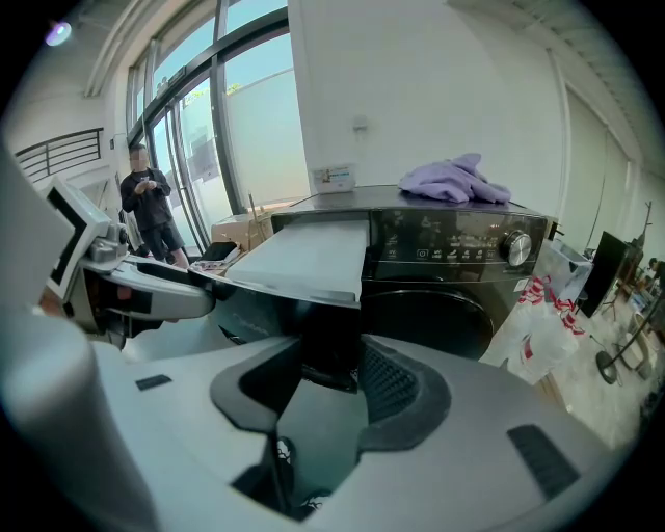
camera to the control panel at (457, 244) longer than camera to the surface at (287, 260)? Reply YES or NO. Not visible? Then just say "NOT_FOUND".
YES
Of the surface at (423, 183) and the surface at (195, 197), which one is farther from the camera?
The surface at (195, 197) is farther.
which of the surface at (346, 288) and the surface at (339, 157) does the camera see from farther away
The farther one is the surface at (339, 157).
